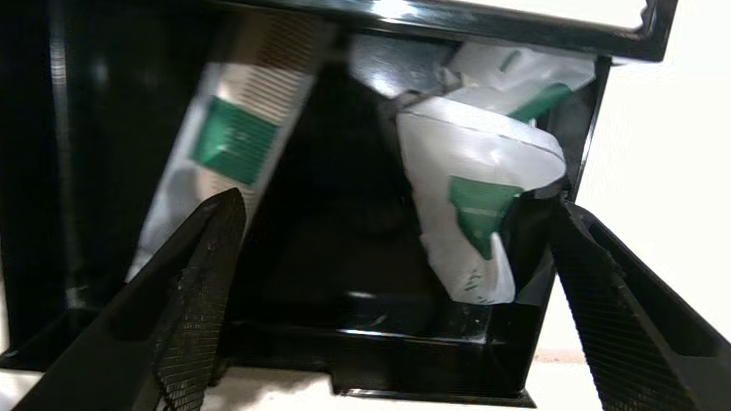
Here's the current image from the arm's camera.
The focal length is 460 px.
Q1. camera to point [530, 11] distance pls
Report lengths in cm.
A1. Roughly 15 centimeters

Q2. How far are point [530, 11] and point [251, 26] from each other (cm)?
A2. Roughly 11 centimeters

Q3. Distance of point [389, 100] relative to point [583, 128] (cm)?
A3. Roughly 8 centimeters

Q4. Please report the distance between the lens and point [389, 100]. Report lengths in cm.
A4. Roughly 20 centimeters

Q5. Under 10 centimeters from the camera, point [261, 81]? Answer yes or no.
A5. No

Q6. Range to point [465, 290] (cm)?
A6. Roughly 19 centimeters

